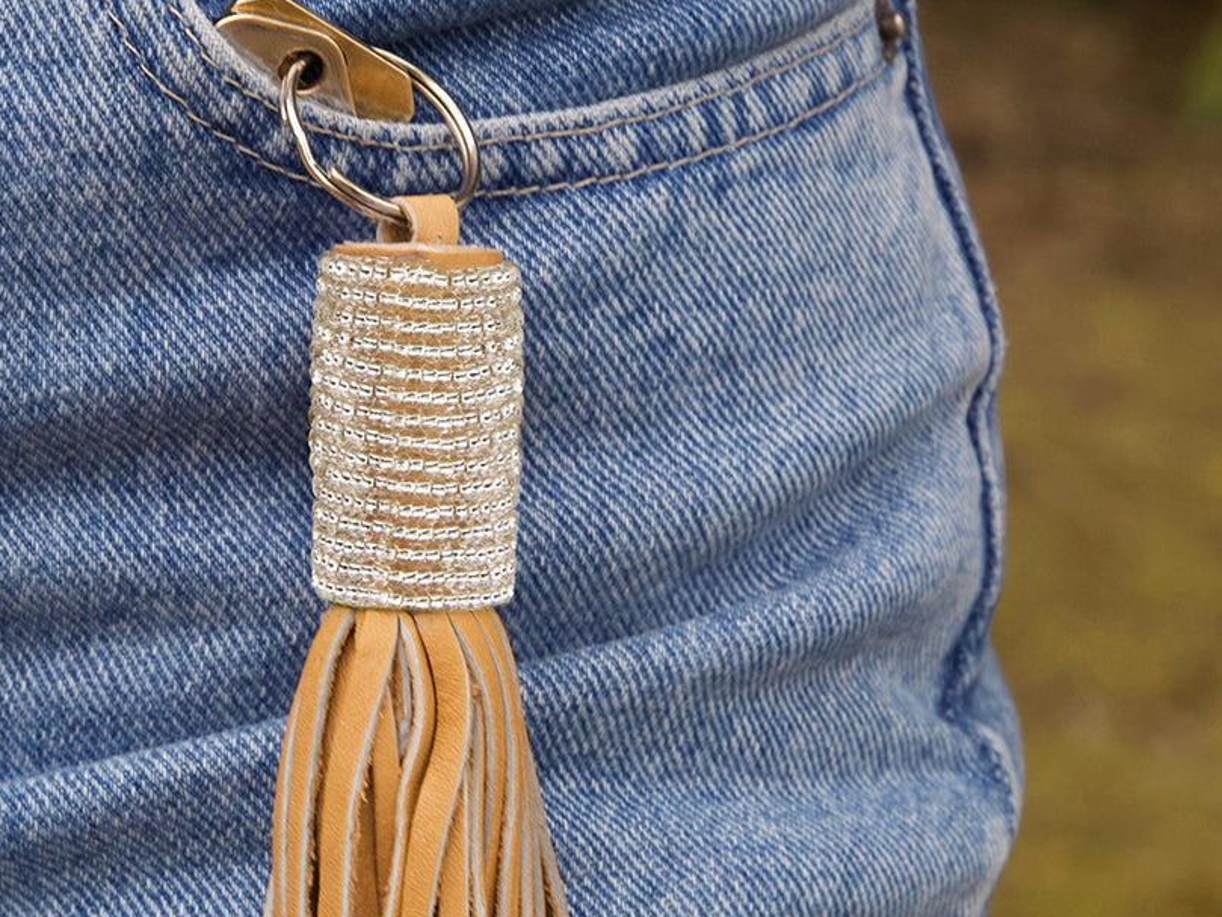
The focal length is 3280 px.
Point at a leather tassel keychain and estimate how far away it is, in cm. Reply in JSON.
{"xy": [399, 792], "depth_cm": 41.1}
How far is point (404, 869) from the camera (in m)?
0.410
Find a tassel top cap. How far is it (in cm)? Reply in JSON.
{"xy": [416, 428], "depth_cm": 40.8}
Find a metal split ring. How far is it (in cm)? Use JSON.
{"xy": [339, 177], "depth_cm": 41.0}
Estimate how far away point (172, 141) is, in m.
0.408
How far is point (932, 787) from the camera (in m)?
0.466
